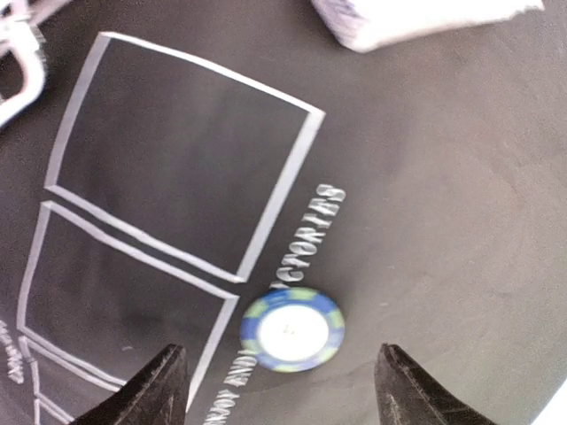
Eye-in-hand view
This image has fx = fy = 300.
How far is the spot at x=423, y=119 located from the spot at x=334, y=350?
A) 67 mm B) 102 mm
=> B)
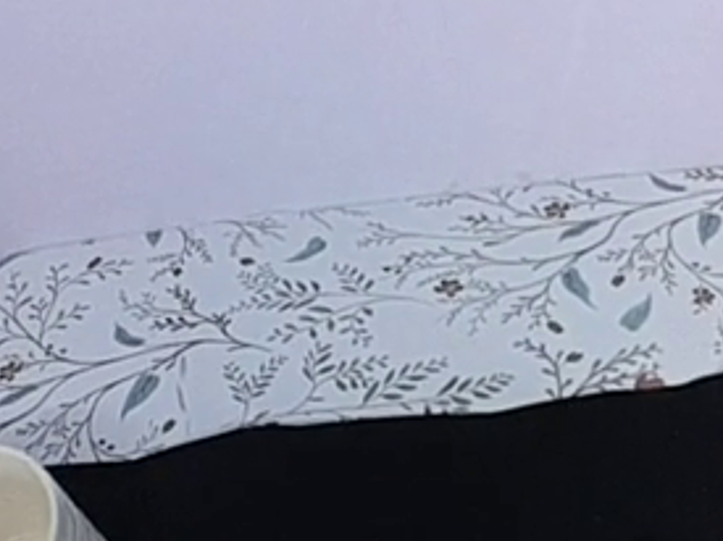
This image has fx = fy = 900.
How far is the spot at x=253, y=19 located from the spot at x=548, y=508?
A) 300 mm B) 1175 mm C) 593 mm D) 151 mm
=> A)
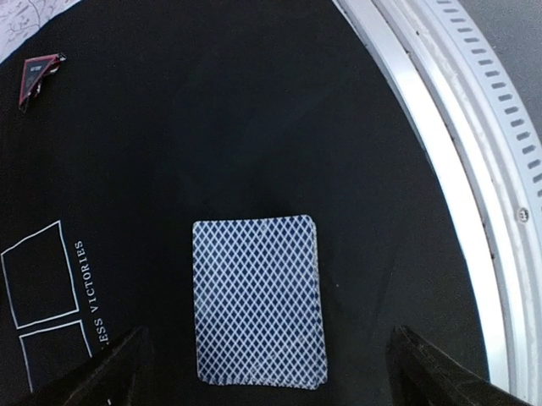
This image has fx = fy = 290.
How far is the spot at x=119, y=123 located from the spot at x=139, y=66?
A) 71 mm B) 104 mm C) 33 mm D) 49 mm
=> D)
